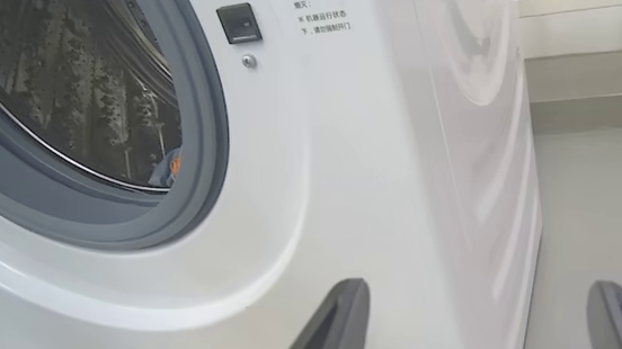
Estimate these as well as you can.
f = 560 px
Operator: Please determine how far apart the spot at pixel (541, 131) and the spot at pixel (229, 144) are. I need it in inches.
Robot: 35.4 in
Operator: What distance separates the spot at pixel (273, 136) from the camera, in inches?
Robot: 16.1 in
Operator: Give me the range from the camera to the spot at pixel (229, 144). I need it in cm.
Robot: 43.0 cm
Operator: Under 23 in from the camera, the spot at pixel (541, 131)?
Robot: No
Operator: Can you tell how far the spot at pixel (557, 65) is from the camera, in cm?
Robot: 124.9 cm
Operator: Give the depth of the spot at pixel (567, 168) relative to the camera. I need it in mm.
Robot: 993 mm
